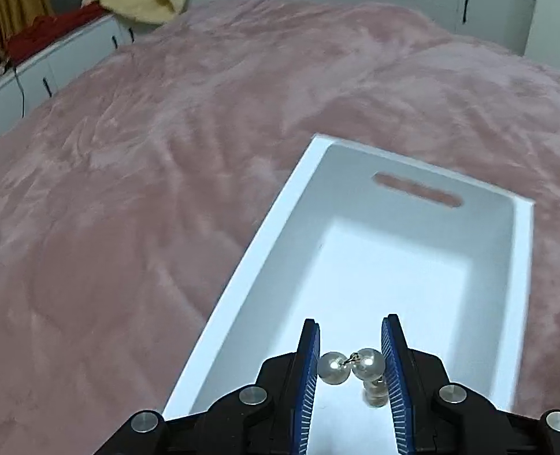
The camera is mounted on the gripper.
Operator: How far off is the pearl earring seen at [351, 366] from the pink blanket seen at [169, 200]? Give it in centimeters. Roughly is fine. Just the number.
Robot: 32
Operator: What's the camera depth reading for the pearl earring seen at [351, 366]? Give it in centimeters. Roughly is fine. Just the number.
Robot: 11
Operator: What distance is there between the spot at [191, 323] and the white tray seen at [284, 246]? Give it in centimeters. Roughly is fine. Just the number.
Robot: 12
